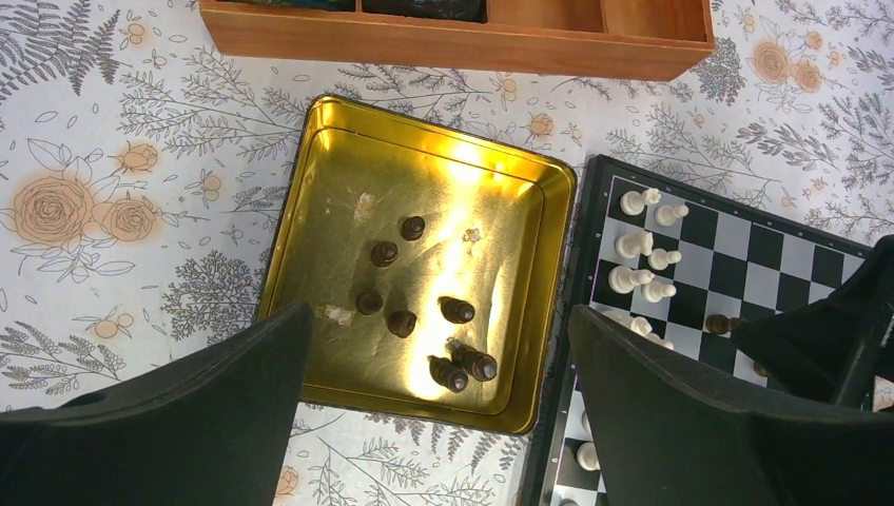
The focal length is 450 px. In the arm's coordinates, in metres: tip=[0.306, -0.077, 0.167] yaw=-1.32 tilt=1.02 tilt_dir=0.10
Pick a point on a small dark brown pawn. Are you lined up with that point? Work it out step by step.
Small dark brown pawn: pixel (448, 374)
Spot straight below the gripper: (394, 315)
Gap right in the picture ≈ 0.031 m
Gap up in the picture ≈ -0.035 m
Picture right, in the arm's axes = (cos(yaw), sin(yaw)) = (cos(-1.32), sin(-1.32)) = (0.248, -0.969)
Picture up, in the arm's axes = (-sin(yaw), cos(yaw)) = (0.969, 0.248)
Move = gap right × picture right + gap up × picture up = 0.031 × (0.248, -0.969) + (-0.035) × (0.969, 0.248) = (-0.026, -0.039) m
New position = tip + move = (0.306, -0.077) + (-0.026, -0.039) = (0.280, -0.116) m
Length of the move = √((-0.026)² + (-0.039)²) = 0.047 m
Lined up (within 0.02 m)? 0.047 ≥ 0.02, so no
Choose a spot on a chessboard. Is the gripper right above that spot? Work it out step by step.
Chessboard: pixel (761, 264)
Spot straight below the gripper: (394, 315)
Gap right in the picture ≈ 0.290 m
Gap up in the picture ≈ 0.041 m
Picture right, in the arm's axes = (cos(yaw), sin(yaw)) = (cos(-1.32), sin(-1.32)) = (0.248, -0.969)
Picture up, in the arm's axes = (-sin(yaw), cos(yaw)) = (0.969, 0.248)
Move = gap right × picture right + gap up × picture up = 0.290 × (0.248, -0.969) + 0.041 × (0.969, 0.248) = (0.112, -0.271) m
New position = tip + move = (0.306, -0.077) + (0.112, -0.271) = (0.418, -0.348) m
Length of the move = √(0.112² + (-0.271)²) = 0.293 m
Lined up (within 0.02 m)? 0.293 ≥ 0.02, so no
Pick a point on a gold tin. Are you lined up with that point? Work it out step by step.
Gold tin: pixel (389, 168)
Spot straight below the gripper: (394, 315)
Gap right in the picture ≈ -0.004 m
Gap up in the picture ≈ 0.099 m
Picture right, in the arm's axes = (cos(yaw), sin(yaw)) = (cos(-1.32), sin(-1.32)) = (0.248, -0.969)
Picture up, in the arm's axes = (-sin(yaw), cos(yaw)) = (0.969, 0.248)
Move = gap right × picture right + gap up × picture up = -0.004 × (0.248, -0.969) + 0.099 × (0.969, 0.248) = (0.095, 0.028) m
New position = tip + move = (0.306, -0.077) + (0.095, 0.028) = (0.401, -0.049) m
Length of the move = √(0.095² + 0.028²) = 0.099 m
Lined up (within 0.02 m)? 0.099 ≥ 0.02, so no
